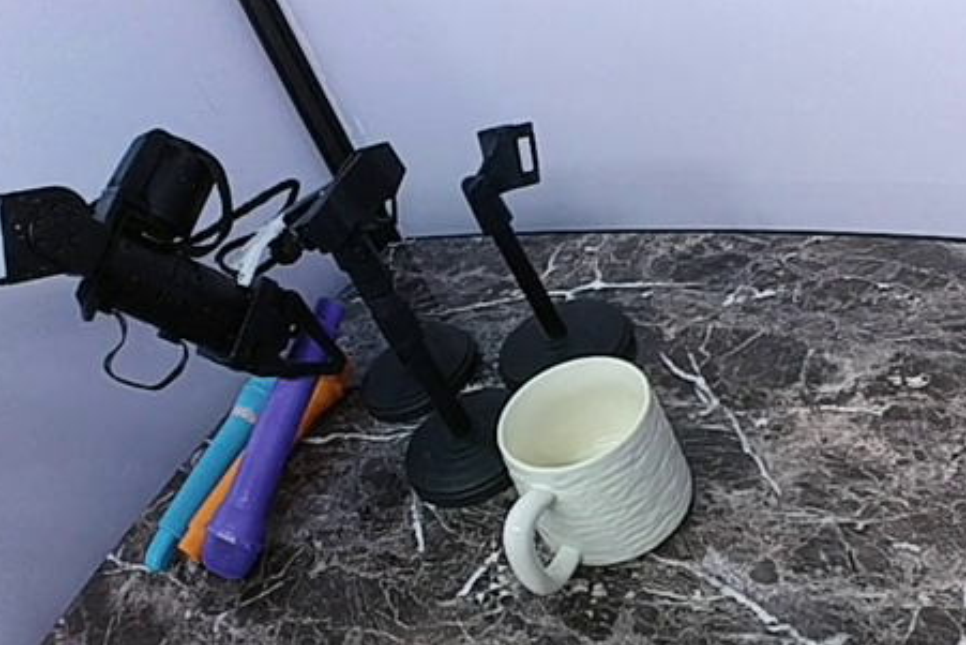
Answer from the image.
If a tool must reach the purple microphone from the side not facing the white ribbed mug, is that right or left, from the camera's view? Left.
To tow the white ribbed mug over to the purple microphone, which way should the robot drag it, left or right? Left.
